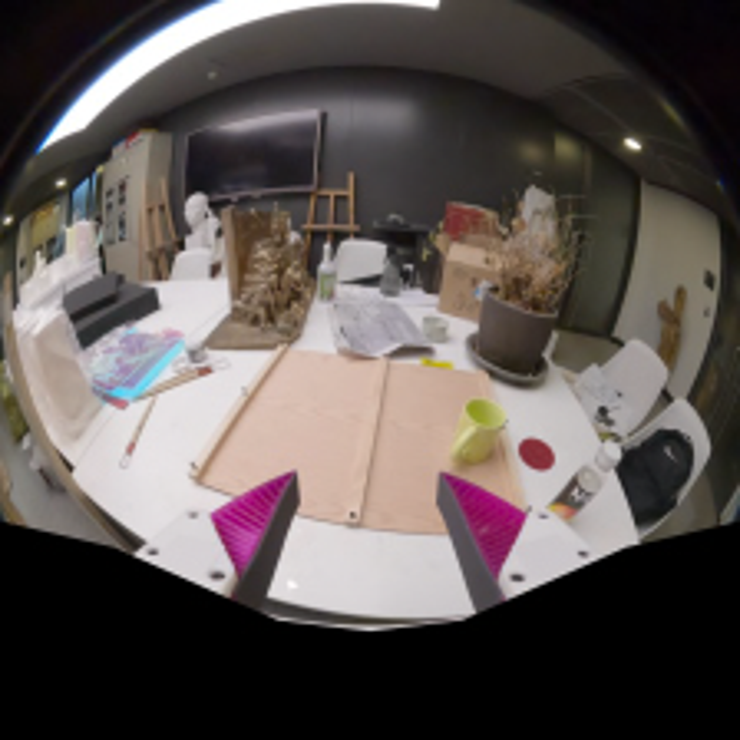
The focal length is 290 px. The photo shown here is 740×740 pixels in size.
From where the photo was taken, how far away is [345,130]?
194.1cm

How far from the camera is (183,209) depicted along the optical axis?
2.268 meters

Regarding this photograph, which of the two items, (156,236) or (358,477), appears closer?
(358,477)

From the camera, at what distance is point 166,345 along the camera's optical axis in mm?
707

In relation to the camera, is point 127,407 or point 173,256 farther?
point 173,256

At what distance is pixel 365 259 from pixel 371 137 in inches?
51.69

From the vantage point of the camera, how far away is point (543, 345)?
2.270 feet

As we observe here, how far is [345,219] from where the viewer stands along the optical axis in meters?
2.438

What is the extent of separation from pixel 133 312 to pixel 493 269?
4.682 feet

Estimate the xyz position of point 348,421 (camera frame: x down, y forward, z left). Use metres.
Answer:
(0.105, 0.568, 0.046)

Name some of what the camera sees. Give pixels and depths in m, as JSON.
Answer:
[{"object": "tan cardboard sheet", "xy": [332, 424], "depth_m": 0.556}, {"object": "brown sculpture", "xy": [272, 292], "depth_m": 0.817}, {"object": "table", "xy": [173, 444], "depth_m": 0.458}, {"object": "small yellow-green cup", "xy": [483, 427], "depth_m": 0.441}]

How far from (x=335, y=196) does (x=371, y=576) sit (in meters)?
2.729

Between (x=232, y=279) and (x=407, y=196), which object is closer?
(x=232, y=279)

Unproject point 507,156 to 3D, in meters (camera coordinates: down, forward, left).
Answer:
(-2.074, 1.993, -1.326)

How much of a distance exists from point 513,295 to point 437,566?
67.8 centimetres

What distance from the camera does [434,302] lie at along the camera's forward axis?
3.866ft

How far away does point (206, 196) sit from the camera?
1970 mm

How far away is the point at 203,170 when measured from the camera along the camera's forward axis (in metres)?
1.982
